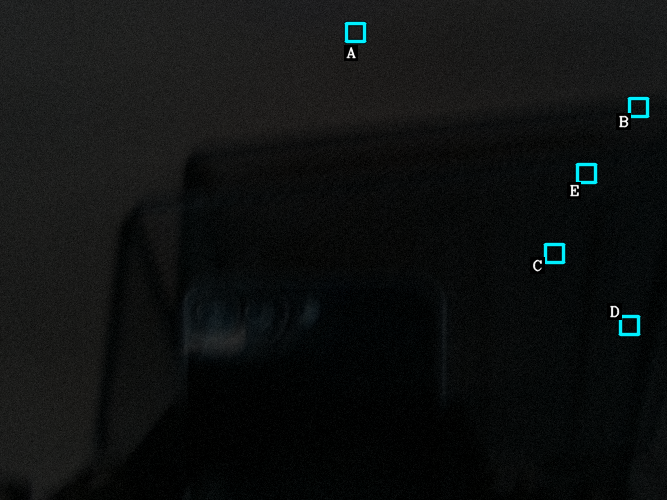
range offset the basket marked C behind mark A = 4.2 cm
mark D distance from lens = 27.3 cm
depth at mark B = 22.2 cm
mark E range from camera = 23.2 cm
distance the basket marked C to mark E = 4.5 cm
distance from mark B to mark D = 12.3 cm
